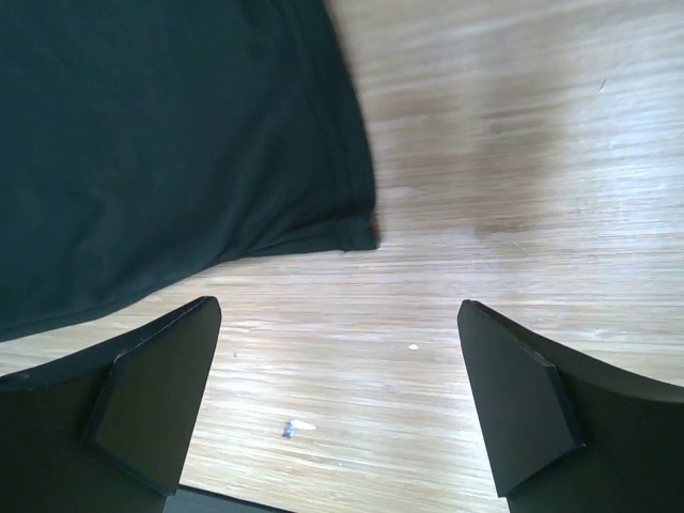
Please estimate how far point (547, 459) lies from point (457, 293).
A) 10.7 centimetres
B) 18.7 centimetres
A) 10.7 centimetres
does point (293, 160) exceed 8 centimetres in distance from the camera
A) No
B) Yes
B) Yes
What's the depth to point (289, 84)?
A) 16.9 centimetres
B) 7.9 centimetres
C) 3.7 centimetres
A) 16.9 centimetres
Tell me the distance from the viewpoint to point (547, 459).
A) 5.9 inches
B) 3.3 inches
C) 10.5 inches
B) 3.3 inches
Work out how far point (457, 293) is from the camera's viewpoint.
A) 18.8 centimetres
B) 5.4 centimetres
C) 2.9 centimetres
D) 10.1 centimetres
A) 18.8 centimetres
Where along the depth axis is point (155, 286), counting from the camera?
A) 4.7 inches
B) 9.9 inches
B) 9.9 inches
